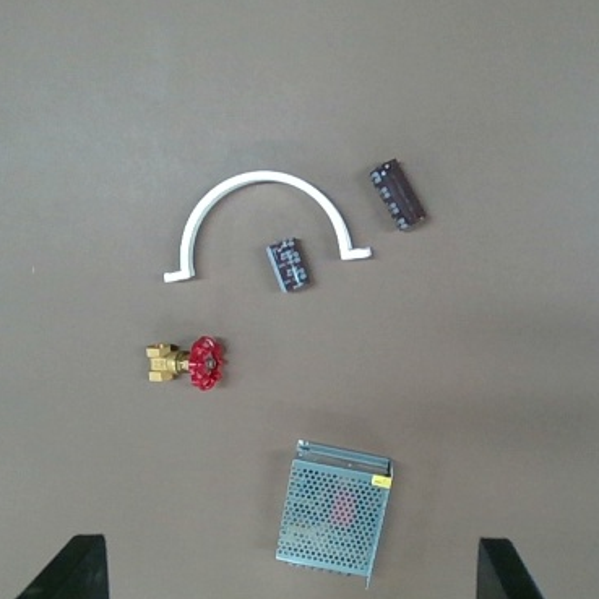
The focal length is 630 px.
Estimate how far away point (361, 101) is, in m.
0.590
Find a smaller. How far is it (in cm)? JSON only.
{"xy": [284, 254], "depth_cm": 59.4}
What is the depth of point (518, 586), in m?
0.125
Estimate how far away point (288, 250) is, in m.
0.594
